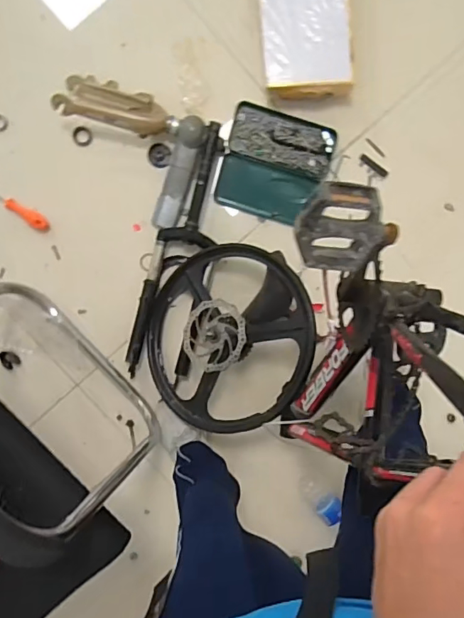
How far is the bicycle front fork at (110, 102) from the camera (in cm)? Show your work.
Opposite edges: (51, 96), (170, 129)
Real span ~ 27.4 cm
Apparent span = sqrt((170 - 51)**2 + (129 - 96)**2) = 123 px
Focal length ~ 520 px
Distance from the camera = focal length * real span / apparent span = 520 * 27.4 / 123 = 115.8 cm
